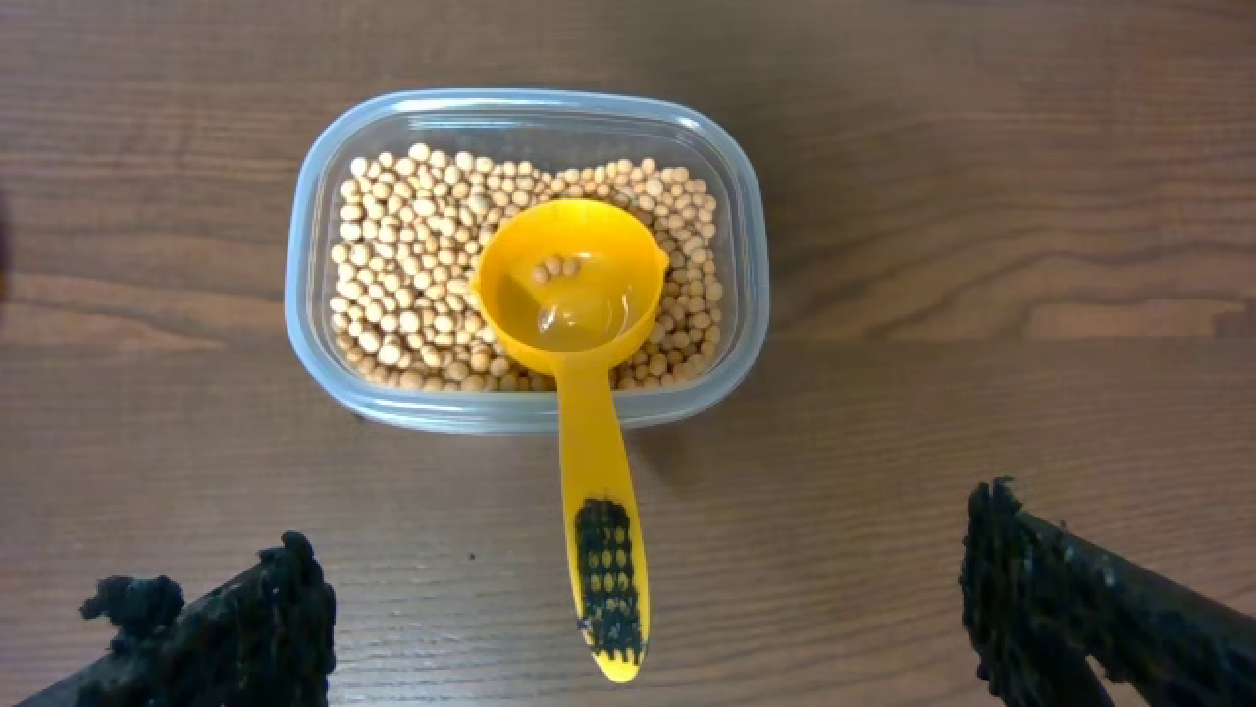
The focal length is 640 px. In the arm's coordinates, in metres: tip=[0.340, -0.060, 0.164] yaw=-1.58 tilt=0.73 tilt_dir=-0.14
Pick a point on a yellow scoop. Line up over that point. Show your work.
Yellow scoop: pixel (574, 321)
Where the gripper would land: (585, 565)
Offset right in the image ~ -0.004 m
Offset up in the image ~ 0.087 m
Image right, in the arm's axes = (cos(yaw), sin(yaw)) = (cos(-1.58), sin(-1.58)) = (-0.009, -1.000)
Image up, in the arm's axes = (-sin(yaw), cos(yaw)) = (1.000, -0.009)
Move = offset right * image right + offset up * image up = -0.004 * (-0.009, -1.000) + 0.087 * (1.000, -0.009) = (0.087, 0.003) m
New position = tip + move = (0.340, -0.060) + (0.087, 0.003) = (0.427, -0.057) m
Length of the move = sqrt(0.087**2 + 0.003**2) = 0.087 m
Lined up before moving (within 0.02 m)? 0.087 >= 0.02, so no
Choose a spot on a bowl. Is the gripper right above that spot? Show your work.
Bowl: pixel (560, 128)
Where the gripper would land: (585, 565)
Offset right in the image ~ -0.012 m
Offset up in the image ~ 0.155 m
Image right, in the arm's axes = (cos(yaw), sin(yaw)) = (cos(-1.58), sin(-1.58)) = (-0.009, -1.000)
Image up, in the arm's axes = (-sin(yaw), cos(yaw)) = (1.000, -0.009)
Move = offset right * image right + offset up * image up = -0.012 * (-0.009, -1.000) + 0.155 * (1.000, -0.009) = (0.155, 0.011) m
New position = tip + move = (0.340, -0.060) + (0.155, 0.011) = (0.495, -0.049) m
Length of the move = sqrt(0.155**2 + 0.011**2) = 0.155 m
Lined up (within 0.02 m)? 0.155 >= 0.02, so no
